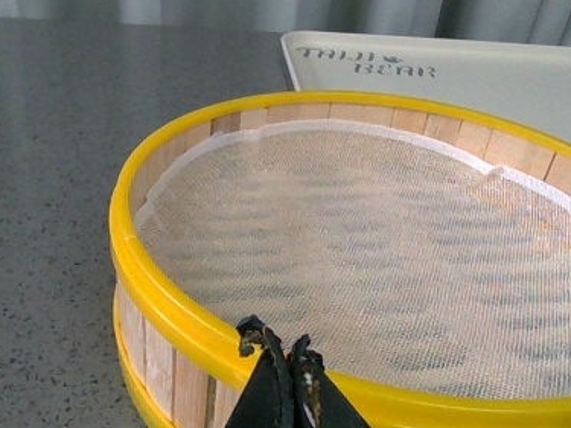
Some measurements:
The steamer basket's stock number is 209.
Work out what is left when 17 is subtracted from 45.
Subtracting 17 from 45 leaves 28.
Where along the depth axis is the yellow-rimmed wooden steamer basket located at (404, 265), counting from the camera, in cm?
26.3 centimetres from the camera.
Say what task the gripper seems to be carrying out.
The gripper seems to be reaching for or working at the rim of the round steamer basket, though the exact task isn't clear.
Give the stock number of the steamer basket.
The steamer basket's stock number is 209.
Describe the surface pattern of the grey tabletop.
The grey tabletop is covered in small dark and light speckles.
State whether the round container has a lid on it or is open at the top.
The round container is open at the top, with no lid on it.
